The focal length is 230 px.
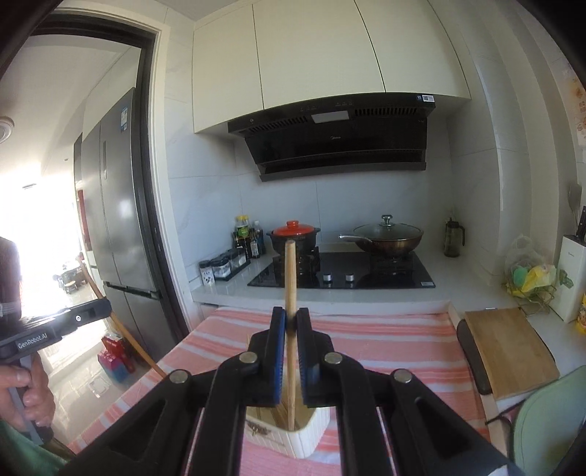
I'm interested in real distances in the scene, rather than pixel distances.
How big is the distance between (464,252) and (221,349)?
113.1 cm

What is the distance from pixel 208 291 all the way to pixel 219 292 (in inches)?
2.45

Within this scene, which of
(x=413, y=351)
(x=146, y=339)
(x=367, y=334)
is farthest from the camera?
(x=146, y=339)

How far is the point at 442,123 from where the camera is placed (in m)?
0.853

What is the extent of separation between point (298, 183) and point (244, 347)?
3.041ft

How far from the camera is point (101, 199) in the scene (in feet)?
3.111

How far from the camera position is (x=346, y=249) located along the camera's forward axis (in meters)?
1.239

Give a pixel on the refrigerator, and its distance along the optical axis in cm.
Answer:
(117, 205), 89.1 cm

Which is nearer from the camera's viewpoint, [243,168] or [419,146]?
[419,146]

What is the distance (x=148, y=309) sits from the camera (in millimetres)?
1029

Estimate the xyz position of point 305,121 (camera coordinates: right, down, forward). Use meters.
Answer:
(0.074, -0.584, 0.876)

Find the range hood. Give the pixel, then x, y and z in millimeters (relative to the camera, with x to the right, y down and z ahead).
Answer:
[330, 136], at (191, -543, 933)

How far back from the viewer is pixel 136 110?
25.94 inches

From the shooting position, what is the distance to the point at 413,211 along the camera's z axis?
1.066m

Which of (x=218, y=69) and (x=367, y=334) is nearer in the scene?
(x=367, y=334)

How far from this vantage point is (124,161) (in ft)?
2.608

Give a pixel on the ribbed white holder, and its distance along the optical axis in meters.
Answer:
(304, 436), 0.255 meters

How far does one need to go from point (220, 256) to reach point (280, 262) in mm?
302

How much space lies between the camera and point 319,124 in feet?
2.955

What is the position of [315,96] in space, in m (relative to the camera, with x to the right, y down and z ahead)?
(0.101, -0.609, 0.715)
